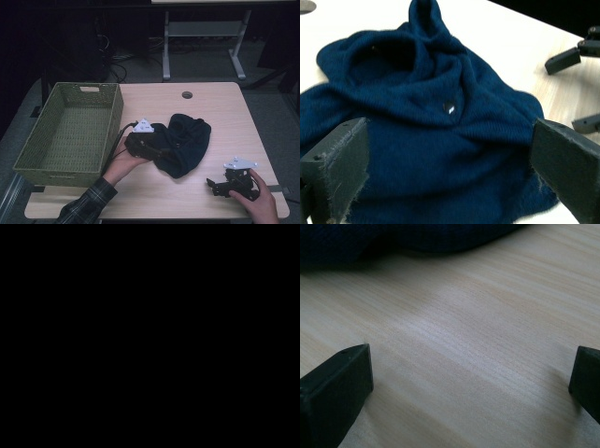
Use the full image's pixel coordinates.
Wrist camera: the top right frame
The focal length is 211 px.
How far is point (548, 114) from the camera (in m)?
0.25
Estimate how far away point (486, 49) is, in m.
0.31
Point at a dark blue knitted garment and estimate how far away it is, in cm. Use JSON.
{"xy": [429, 131], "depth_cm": 14.9}
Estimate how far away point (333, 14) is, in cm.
31.3
